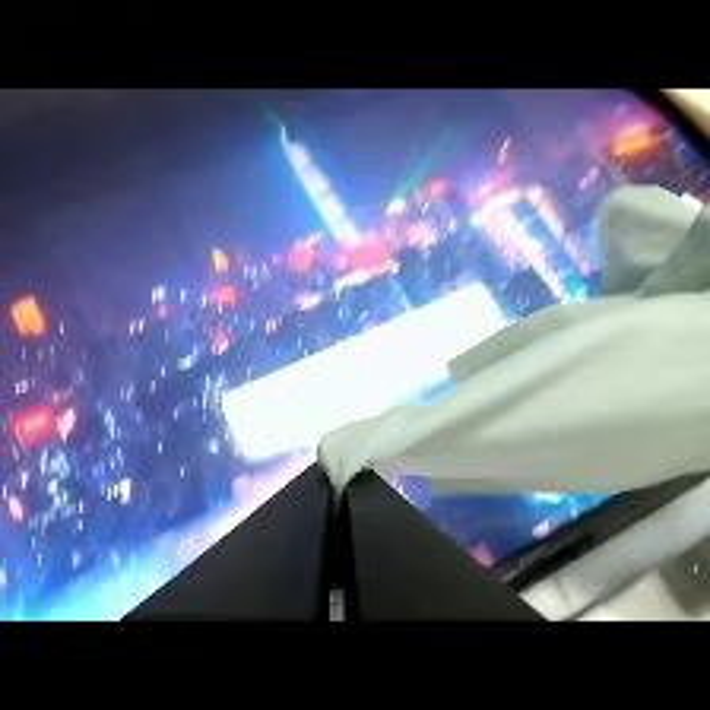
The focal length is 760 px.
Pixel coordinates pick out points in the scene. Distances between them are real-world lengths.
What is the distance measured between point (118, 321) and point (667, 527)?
20.32 inches

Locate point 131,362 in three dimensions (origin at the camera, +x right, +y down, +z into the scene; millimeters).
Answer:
(-174, -4, 663)

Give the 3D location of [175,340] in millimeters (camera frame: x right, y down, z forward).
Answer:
(-137, -24, 673)

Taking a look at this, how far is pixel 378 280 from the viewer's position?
715 millimetres

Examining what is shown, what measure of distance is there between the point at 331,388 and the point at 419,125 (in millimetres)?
297

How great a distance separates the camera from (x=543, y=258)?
0.74m

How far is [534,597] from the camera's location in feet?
2.09

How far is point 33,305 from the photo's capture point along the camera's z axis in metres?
0.67

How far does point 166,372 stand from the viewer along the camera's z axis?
664mm

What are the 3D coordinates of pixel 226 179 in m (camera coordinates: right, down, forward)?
(-0.100, -0.181, 0.730)

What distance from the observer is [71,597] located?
59.8 centimetres

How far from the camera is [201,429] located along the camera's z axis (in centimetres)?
65.2

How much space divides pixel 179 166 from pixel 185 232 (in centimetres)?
7.2

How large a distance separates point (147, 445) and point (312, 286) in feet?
0.68

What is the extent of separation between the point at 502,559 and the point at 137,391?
0.34 metres

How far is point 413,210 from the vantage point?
74.2 cm

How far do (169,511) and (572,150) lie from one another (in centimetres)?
53.7

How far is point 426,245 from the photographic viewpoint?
73.2cm
